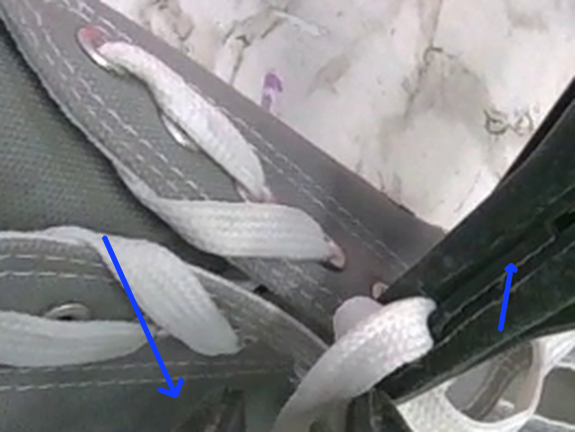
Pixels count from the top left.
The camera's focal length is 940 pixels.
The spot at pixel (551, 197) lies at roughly 13 cm from the camera.
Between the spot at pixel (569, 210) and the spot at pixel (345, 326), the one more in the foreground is the spot at pixel (569, 210).
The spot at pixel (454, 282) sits 14 cm from the camera.
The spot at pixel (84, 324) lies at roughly 14 cm from the camera.
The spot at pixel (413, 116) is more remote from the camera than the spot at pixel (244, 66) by 5 cm.
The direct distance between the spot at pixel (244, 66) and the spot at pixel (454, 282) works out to 11 cm.
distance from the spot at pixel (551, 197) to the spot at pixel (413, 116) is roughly 15 cm
